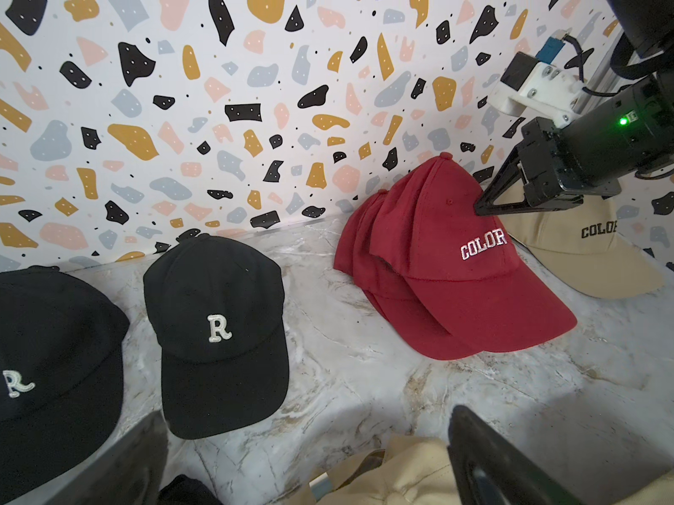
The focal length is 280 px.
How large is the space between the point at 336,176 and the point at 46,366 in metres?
0.48

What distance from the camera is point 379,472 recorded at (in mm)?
229

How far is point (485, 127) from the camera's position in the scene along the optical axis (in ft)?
1.94

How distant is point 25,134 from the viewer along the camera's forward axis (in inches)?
12.51

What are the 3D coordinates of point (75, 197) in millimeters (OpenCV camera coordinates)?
(-395, -78, 385)

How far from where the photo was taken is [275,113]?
16.59 inches

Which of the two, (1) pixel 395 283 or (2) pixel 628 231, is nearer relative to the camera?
(1) pixel 395 283

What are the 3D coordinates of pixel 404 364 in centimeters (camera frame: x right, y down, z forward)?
(8.7, 14.0, 38.2)

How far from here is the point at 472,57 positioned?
48.3 cm

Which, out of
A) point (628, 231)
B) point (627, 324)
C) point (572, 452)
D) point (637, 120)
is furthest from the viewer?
point (628, 231)

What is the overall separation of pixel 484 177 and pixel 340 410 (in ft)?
1.91

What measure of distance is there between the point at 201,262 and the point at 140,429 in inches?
11.31

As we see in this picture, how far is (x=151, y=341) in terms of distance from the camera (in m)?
0.37

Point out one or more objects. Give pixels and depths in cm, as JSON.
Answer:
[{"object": "black caps", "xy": [213, 314], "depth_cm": 32.7}]

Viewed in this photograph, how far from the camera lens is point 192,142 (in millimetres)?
402

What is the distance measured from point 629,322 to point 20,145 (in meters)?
0.87

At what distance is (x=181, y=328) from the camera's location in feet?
1.08

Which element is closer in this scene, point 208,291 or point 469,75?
point 208,291
